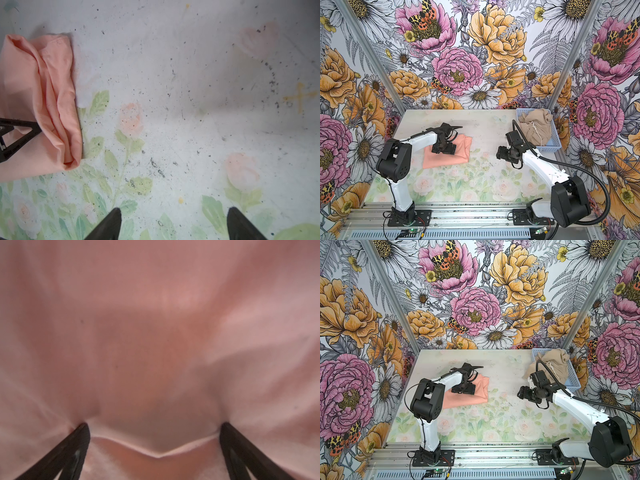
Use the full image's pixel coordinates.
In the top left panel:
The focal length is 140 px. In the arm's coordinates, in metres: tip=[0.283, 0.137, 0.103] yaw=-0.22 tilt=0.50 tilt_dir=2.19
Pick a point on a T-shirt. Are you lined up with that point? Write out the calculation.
T-shirt: at (30, 88)
Where the gripper would land: (201, 166)
Gap right in the picture ≈ -0.304 m
Gap up in the picture ≈ 0.105 m
Picture right, in the arm's axes = (cos(yaw), sin(yaw)) = (cos(-0.22), sin(-0.22)) = (0.976, -0.218)
Picture up, in the arm's axes = (-sin(yaw), cos(yaw)) = (0.218, 0.976)
Move = gap right * picture right + gap up * picture up = -0.304 * (0.976, -0.218) + 0.105 * (0.218, 0.976) = (-0.274, 0.169) m
Goal = tip + move = (0.283, 0.137) + (-0.274, 0.169) = (0.009, 0.306) m
Length of the move = sqrt((-0.274)^2 + 0.169^2) = 0.322 m
Lined up (within 0.02 m)? 0.322 >= 0.02, so no
